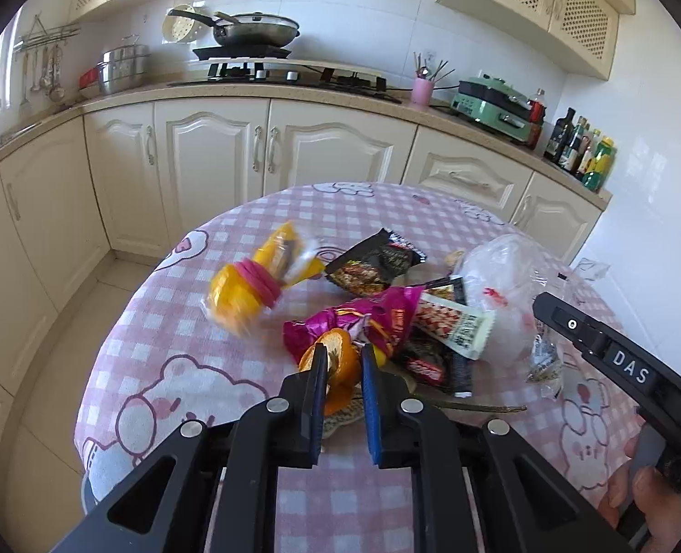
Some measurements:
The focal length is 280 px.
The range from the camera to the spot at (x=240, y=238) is 23.4 cm.
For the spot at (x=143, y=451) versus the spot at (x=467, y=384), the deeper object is the spot at (x=467, y=384).
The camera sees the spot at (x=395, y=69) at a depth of 97.4 cm.
